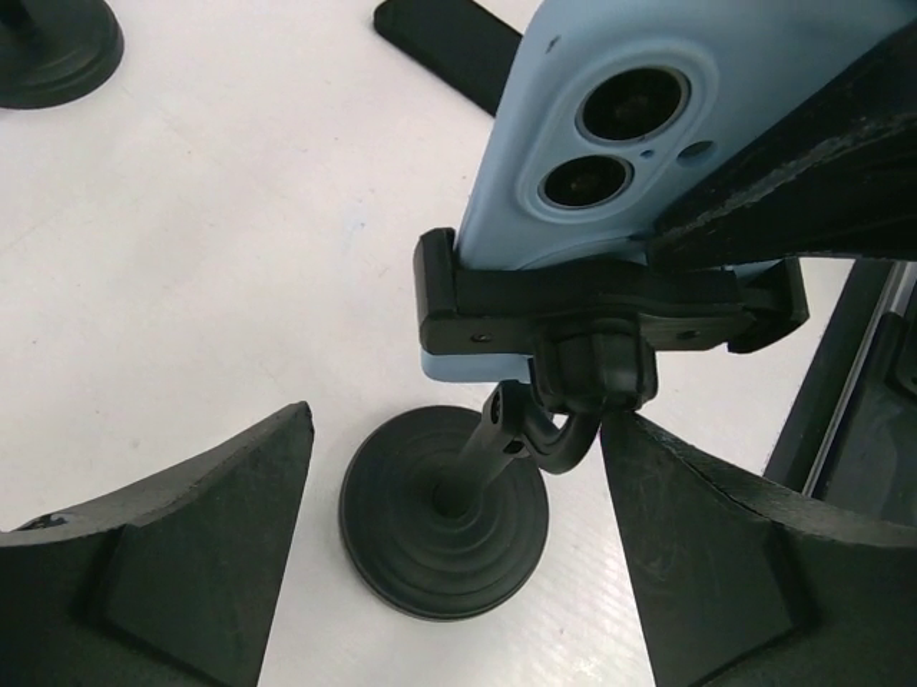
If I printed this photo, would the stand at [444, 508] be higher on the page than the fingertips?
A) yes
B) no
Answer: B
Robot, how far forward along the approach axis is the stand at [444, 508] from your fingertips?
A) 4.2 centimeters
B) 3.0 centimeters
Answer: A
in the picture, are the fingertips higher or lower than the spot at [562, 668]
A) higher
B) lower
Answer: A
